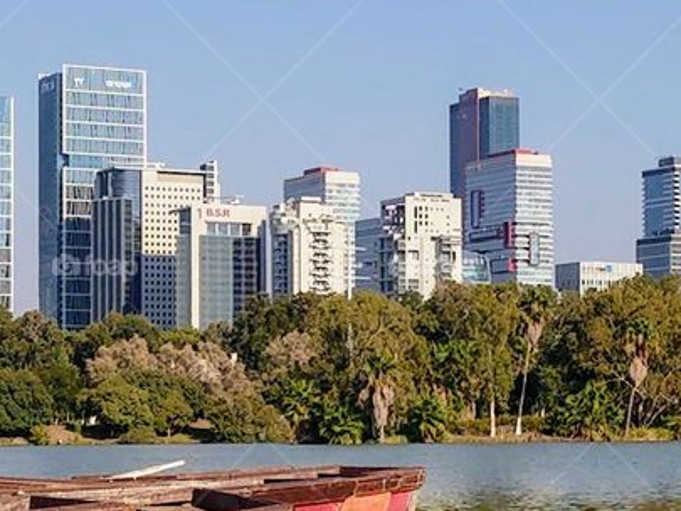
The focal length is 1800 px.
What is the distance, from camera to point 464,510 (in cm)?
4438

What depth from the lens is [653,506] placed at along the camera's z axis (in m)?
44.3

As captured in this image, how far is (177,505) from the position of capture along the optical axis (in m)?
29.0

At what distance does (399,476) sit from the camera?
34.1 metres

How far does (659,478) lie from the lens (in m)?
61.4

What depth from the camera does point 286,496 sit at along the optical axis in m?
28.9
